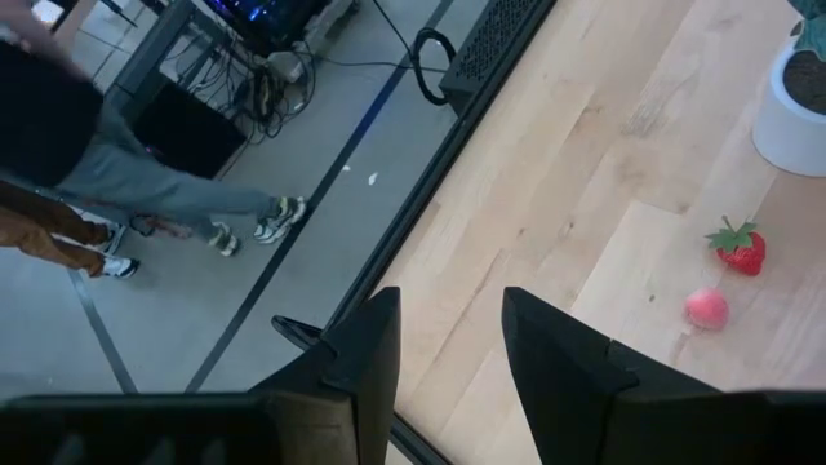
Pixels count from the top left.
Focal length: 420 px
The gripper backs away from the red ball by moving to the left.
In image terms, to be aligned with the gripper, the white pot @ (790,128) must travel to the left.
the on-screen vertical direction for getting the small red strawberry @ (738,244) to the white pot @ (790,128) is up
